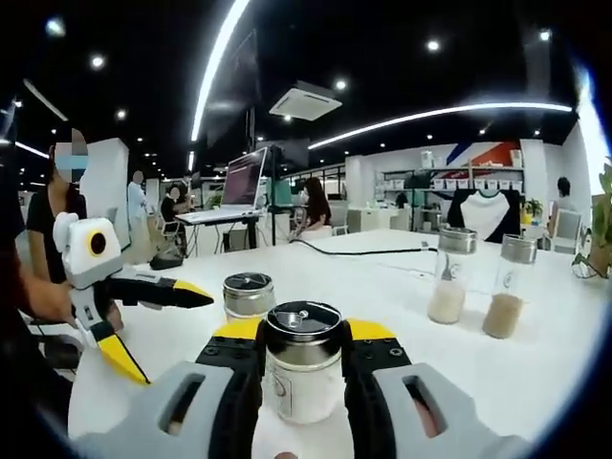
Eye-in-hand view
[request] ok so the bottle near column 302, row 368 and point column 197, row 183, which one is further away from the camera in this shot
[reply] Point column 197, row 183
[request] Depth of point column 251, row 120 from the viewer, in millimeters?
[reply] 805 millimeters
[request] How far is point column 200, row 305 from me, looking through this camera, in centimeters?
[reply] 19.9 centimeters
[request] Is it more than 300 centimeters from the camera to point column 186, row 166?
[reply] Yep
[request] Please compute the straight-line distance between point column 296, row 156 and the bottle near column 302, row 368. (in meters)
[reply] 2.082 meters
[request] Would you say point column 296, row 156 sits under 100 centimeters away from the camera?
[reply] Nope
